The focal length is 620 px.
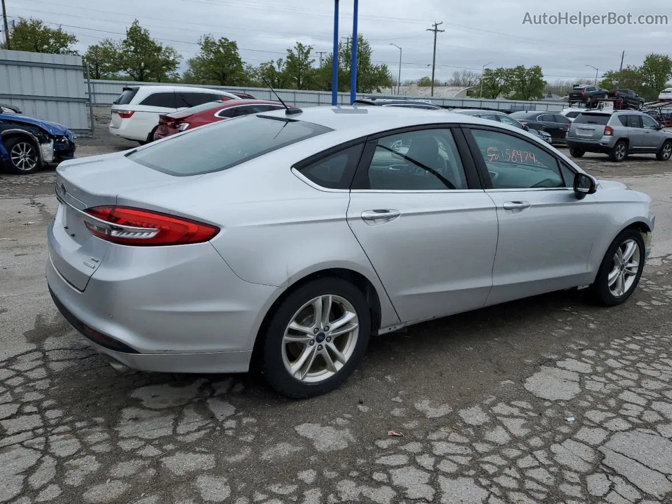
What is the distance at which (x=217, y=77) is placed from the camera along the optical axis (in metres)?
52.0

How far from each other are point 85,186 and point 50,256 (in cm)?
61

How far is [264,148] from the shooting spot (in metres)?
3.49

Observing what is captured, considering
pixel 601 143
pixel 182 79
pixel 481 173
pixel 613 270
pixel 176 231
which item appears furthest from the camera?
pixel 182 79

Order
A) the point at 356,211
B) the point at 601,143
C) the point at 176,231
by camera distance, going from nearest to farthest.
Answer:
the point at 176,231
the point at 356,211
the point at 601,143

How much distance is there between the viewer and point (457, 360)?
4.06m

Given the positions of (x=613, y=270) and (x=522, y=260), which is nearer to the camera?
(x=522, y=260)

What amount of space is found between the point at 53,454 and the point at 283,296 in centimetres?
128

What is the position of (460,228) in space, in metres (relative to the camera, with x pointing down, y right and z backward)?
(-0.15, 0.77, -3.81)

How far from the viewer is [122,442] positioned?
2.96 meters

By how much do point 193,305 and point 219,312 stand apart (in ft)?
0.43

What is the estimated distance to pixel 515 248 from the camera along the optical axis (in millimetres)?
4159

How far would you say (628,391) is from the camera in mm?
3701

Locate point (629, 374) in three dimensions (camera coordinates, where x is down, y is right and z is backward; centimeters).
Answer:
(78, 188, -395)

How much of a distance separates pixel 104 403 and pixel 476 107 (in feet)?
134

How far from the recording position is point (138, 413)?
3.24 meters

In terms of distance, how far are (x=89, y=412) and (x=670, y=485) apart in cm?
285

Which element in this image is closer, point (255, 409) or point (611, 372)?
point (255, 409)

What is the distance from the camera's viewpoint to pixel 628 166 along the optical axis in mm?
18367

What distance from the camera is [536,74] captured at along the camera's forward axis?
258 ft

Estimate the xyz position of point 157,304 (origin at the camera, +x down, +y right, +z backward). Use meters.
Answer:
(0.24, -0.82, -2.86)

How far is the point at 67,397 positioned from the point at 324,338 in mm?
1417

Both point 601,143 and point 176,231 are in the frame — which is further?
point 601,143
